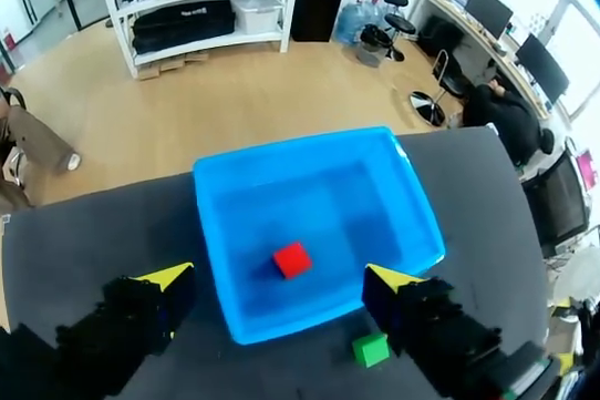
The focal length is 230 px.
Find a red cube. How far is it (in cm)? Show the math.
Pixel: (290, 260)
Edge pixels: (278, 268), (306, 252)
Apparent size = √((306 - 278)² + (268 - 252)²) = 32 px
Physical size ≈ 3.1 cm
Depth = focal length × physical size / apparent size = 230 × 3.1 / 32 = 22.3 cm
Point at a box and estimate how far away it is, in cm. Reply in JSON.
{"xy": [357, 204], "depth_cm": 28.2}
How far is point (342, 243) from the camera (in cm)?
25.9
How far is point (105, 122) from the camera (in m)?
1.140
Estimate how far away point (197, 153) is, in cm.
111.0
